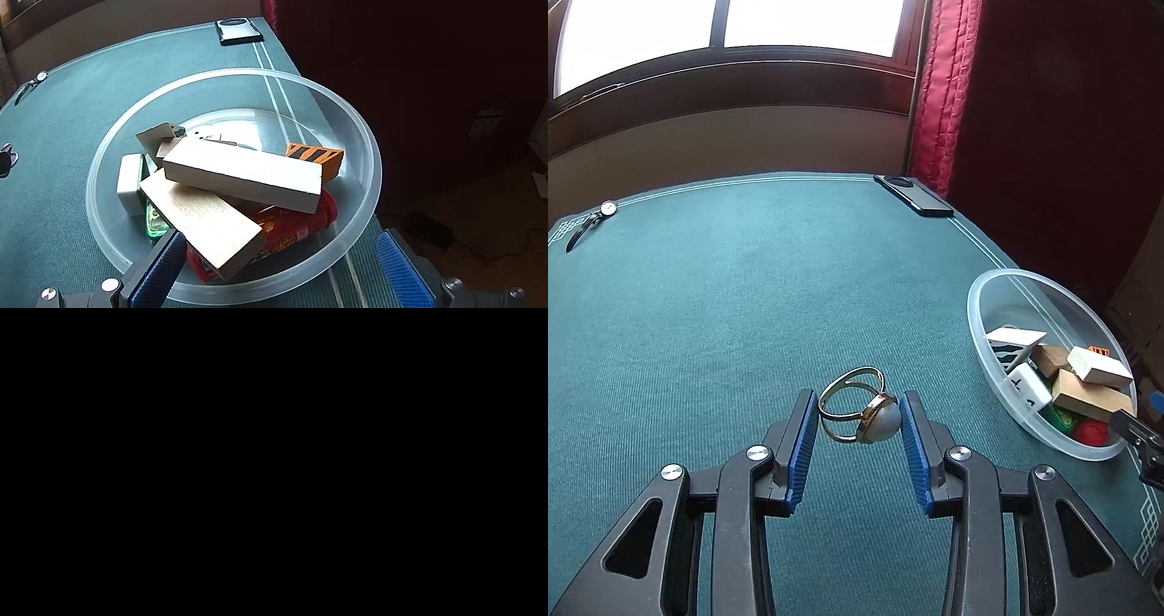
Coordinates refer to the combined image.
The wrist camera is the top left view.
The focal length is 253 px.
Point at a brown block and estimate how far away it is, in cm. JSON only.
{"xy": [199, 219], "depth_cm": 12.4}
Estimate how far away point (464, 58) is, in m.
0.59
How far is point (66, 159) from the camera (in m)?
0.21
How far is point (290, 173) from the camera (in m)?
0.14
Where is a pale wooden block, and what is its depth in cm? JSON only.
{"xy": [243, 174], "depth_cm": 13.2}
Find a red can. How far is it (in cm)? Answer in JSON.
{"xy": [302, 227], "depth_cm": 14.3}
